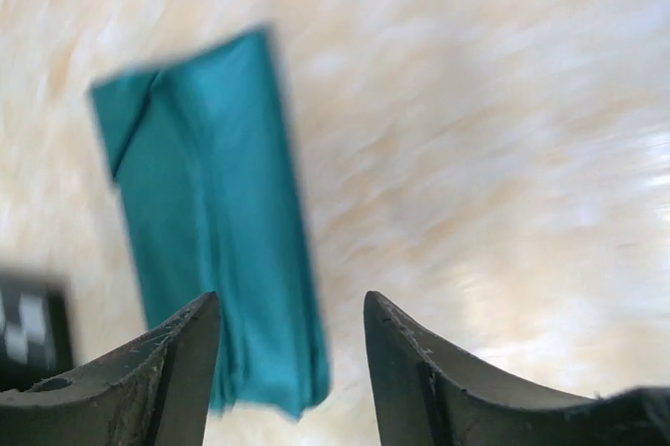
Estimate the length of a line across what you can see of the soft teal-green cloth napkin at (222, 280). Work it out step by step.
True size ~ 24.4 cm
Edge pixels: (179, 63), (247, 401)
Apparent size = sqrt((247 - 179)**2 + (401 - 63)**2) = 345 px
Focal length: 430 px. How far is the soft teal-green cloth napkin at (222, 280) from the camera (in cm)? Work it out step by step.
Depth = focal length * true size / apparent size = 430 * 24.4 / 345 = 30.4 cm
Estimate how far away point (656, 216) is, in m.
0.18
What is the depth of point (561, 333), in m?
0.21
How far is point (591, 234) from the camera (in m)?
0.20
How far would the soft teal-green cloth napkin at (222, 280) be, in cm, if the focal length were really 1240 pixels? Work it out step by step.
Depth = focal length * true size / apparent size = 1240 * 24.4 / 345 = 87.7 cm
